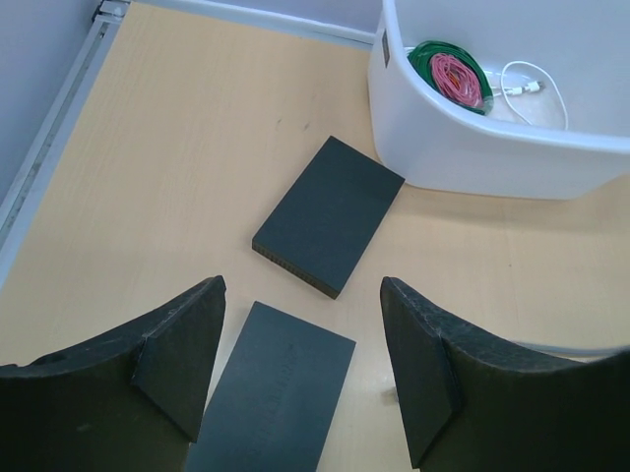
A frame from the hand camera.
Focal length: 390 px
What distance separates the spot at (x=350, y=215) from the camera?

397 mm.

depth from camera for the spot at (x=525, y=245)

452 mm.

How far back from the lens is the spot at (x=85, y=250)?

360 mm.

checking depth order, the spot at (x=449, y=279) or the spot at (x=423, y=380) nearer the camera?

The spot at (x=423, y=380).

Tell me how far into the scene the spot at (x=531, y=364) sits, measured from the camera.

62 mm.

Where along the depth axis is the spot at (x=505, y=69), counting from the camera?

559 mm.

